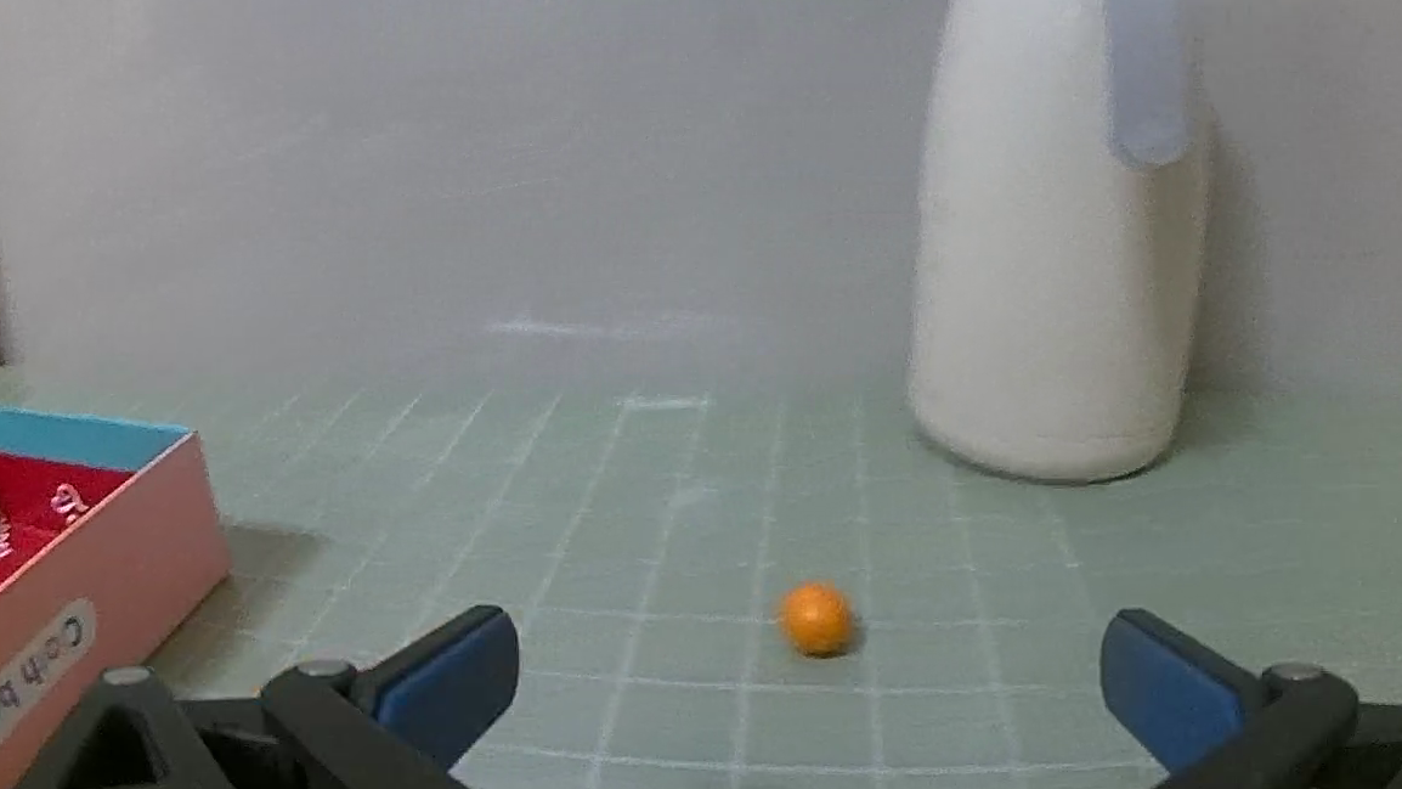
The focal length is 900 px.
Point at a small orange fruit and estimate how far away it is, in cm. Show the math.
Location: (814, 620)
Edge pixels: (802, 583), (832, 658)
Span in pixels = √((832 − 802)² + (658 − 583)²) = 81 px
Physical span ≈ 2.4 cm
Distance from the camera = focal length × physical span / span in pixels = 900 × 2.4 / 81 = 26.7 cm
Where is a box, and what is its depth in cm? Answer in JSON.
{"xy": [46, 610], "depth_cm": 18.3}
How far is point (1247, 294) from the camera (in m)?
0.47
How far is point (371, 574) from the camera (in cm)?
29.6
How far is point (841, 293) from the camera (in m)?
0.49
